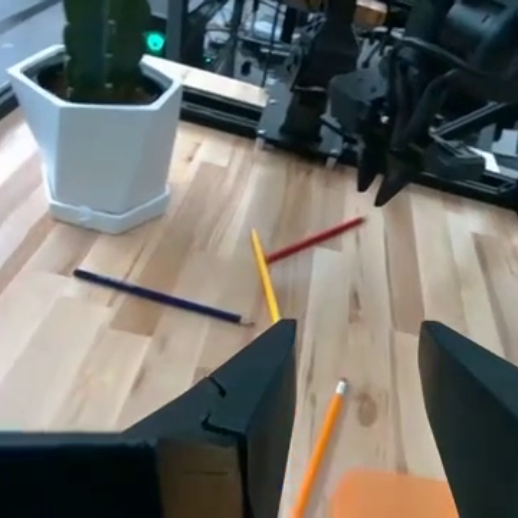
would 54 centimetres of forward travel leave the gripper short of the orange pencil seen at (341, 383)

no

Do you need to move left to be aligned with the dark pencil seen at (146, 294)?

yes

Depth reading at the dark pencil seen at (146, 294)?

43.7 centimetres

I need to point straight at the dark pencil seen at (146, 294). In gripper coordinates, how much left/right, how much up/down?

left by 17.8 centimetres and down by 12.1 centimetres

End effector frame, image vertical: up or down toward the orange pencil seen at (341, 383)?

down

